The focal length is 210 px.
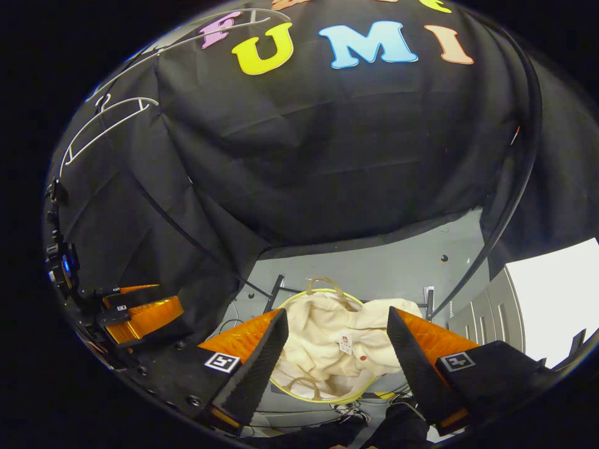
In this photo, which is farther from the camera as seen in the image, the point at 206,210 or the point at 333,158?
the point at 206,210

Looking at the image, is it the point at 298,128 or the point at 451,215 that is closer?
the point at 298,128

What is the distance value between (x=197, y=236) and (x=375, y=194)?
99.5 cm

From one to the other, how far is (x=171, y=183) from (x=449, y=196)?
1573 mm

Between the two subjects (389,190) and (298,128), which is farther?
(389,190)

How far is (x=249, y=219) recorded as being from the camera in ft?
4.04

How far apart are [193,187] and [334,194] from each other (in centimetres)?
78.8

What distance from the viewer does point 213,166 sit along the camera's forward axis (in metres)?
0.98

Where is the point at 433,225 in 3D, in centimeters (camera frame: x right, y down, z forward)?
(85.1, 0.3, 106.9)

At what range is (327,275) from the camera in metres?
1.07

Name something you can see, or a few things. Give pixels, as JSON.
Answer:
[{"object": "grey cabinet", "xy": [502, 305]}, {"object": "bright white panel", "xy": [561, 292]}, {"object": "cream garment", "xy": [331, 349]}, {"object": "round laundry hamper", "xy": [337, 398]}]

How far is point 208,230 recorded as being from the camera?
1.06m

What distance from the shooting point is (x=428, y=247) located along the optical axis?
99.1cm

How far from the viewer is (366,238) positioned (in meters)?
1.19

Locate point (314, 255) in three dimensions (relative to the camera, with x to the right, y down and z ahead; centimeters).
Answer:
(8.7, 21.5, 121.4)

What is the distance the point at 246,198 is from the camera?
3.660 feet

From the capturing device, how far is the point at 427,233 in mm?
1063

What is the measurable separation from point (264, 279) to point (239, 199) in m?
0.56
